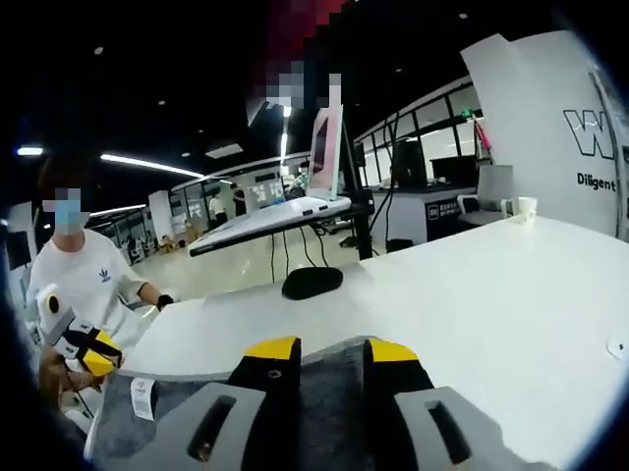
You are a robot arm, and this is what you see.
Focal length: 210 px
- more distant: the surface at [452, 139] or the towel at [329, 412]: surface at [452, 139]
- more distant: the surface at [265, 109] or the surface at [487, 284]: surface at [265, 109]
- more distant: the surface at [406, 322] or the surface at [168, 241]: surface at [168, 241]
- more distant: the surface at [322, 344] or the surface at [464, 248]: surface at [464, 248]
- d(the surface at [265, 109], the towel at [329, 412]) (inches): 25.9
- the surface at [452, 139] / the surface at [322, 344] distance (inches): 149.6
